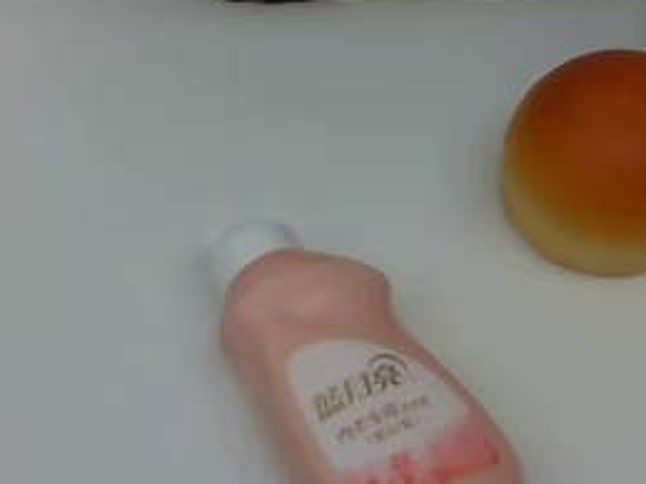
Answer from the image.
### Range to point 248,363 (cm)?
43.6 cm

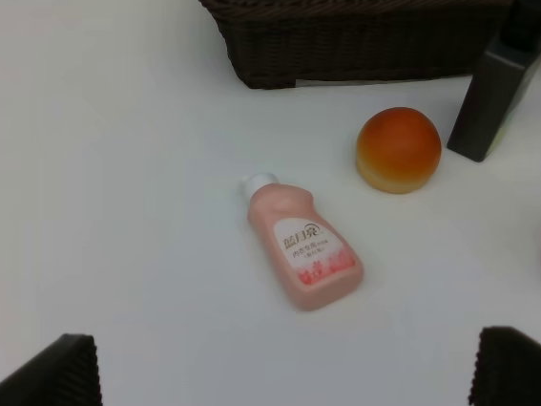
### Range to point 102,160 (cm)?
49.4 cm

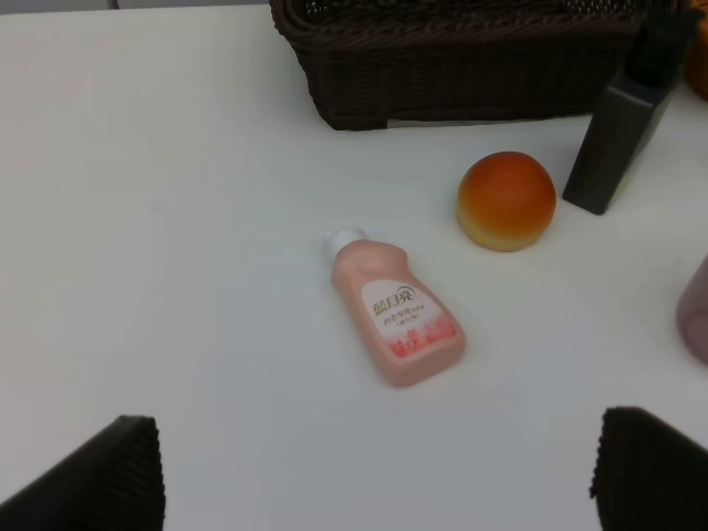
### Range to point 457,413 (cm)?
40.7 cm

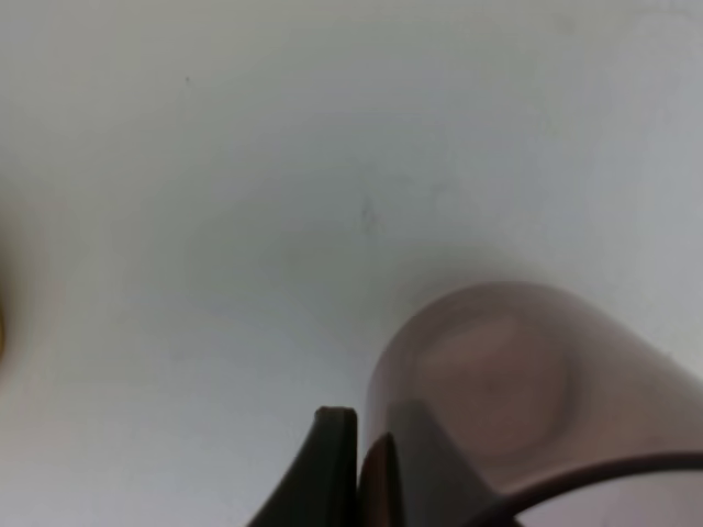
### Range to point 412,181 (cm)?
17.9 cm

